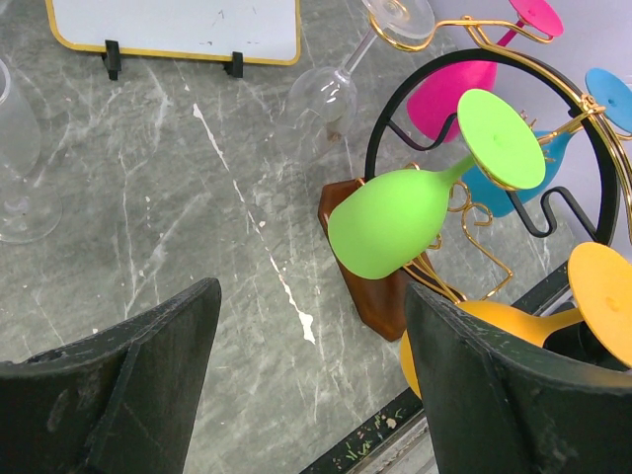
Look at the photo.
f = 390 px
Operator: Which one is more distant from the lens: the spot at x=190, y=270 or the spot at x=456, y=413? Answer in a sentence.
Robot: Of the spot at x=190, y=270 and the spot at x=456, y=413, the more distant from the viewpoint is the spot at x=190, y=270.
Operator: Depth of the spot at x=100, y=125 from the viewer? Answer in a sentence.
Robot: Judging by eye, the spot at x=100, y=125 is 0.419 m from the camera.
Operator: Is the spot at x=39, y=306 further back in the scene than the spot at x=331, y=455? Reply YES or NO.
Robot: NO
Operator: Which one is farther, camera-wise: the spot at x=37, y=250 or the spot at x=433, y=459? Answer in a sentence.
Robot: Of the two, the spot at x=37, y=250 and the spot at x=433, y=459, the farther is the spot at x=37, y=250.
